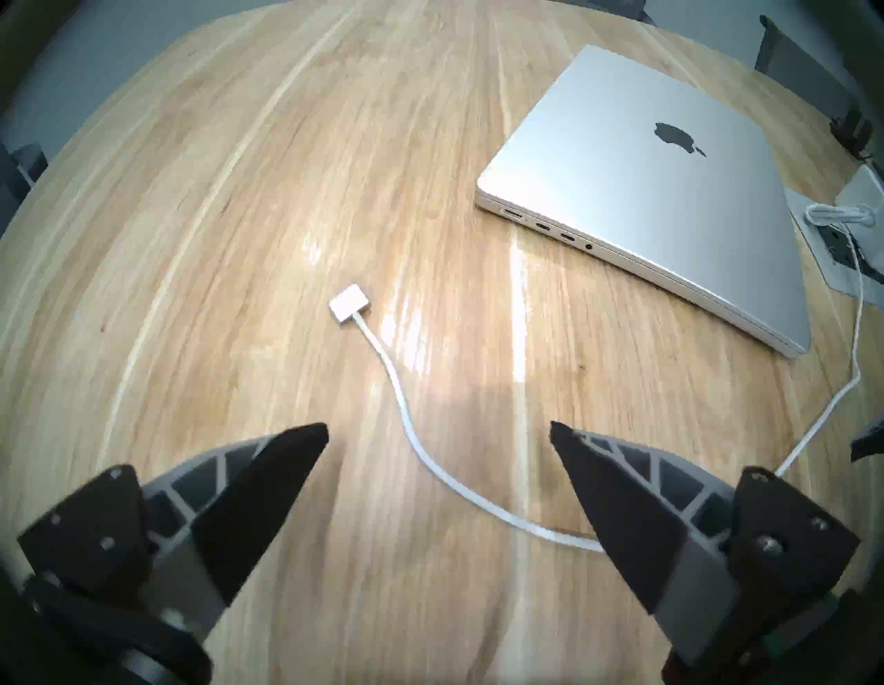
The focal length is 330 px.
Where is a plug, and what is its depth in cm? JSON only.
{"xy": [351, 300], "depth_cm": 16.3}
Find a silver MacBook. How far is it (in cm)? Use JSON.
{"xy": [630, 167], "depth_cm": 20.5}
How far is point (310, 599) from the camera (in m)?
0.112
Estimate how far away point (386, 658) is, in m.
0.104
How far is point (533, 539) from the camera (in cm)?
12.5
